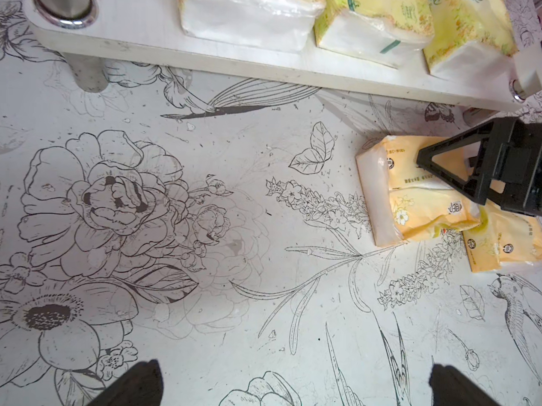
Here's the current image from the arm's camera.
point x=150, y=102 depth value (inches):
10
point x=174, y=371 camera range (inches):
8
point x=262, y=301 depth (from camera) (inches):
9
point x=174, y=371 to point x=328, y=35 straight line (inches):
10
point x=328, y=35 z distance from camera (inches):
9
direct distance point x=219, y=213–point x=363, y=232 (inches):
6
